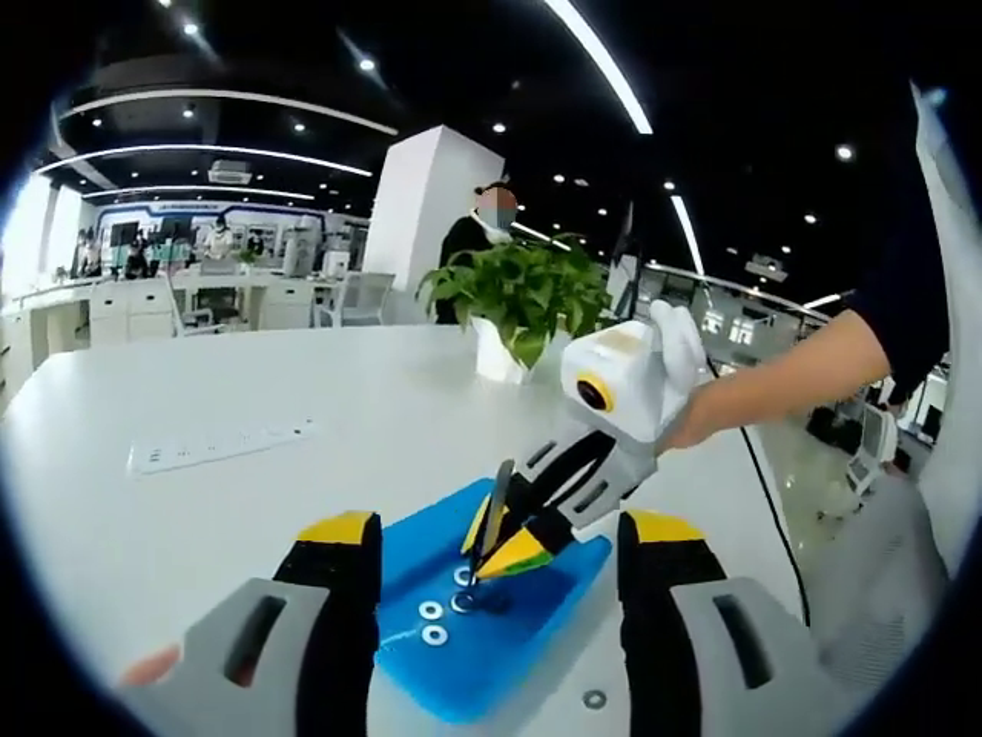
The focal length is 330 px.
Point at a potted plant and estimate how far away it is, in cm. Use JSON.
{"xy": [519, 290], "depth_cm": 60.2}
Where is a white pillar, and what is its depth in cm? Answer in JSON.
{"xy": [434, 169], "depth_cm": 281.6}
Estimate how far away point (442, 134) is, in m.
2.70
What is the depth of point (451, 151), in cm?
285.9
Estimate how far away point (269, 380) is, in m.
0.47
